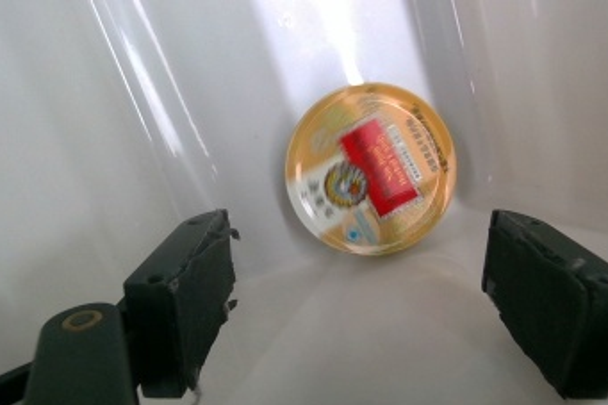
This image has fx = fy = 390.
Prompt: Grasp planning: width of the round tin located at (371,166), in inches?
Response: About 2.8 in, judging by the image.

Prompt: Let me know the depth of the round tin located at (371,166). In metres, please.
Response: Depth: 0.160 m.

